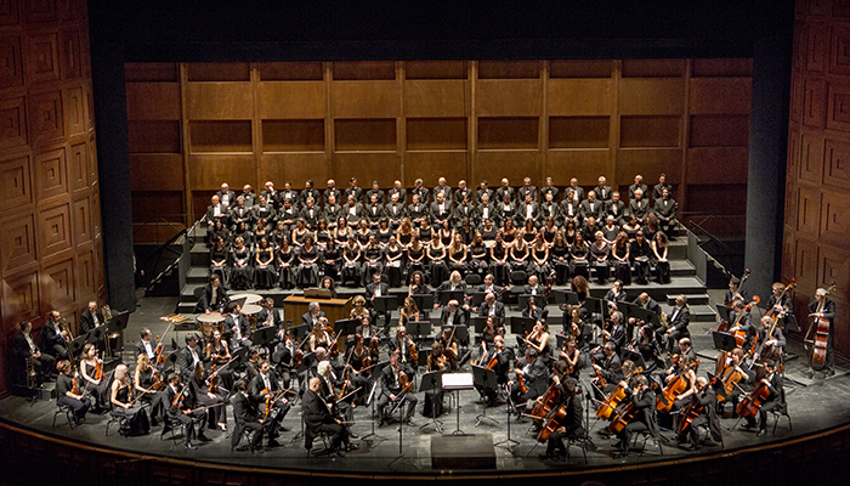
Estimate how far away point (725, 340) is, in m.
13.117
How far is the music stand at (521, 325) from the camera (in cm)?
1427.3
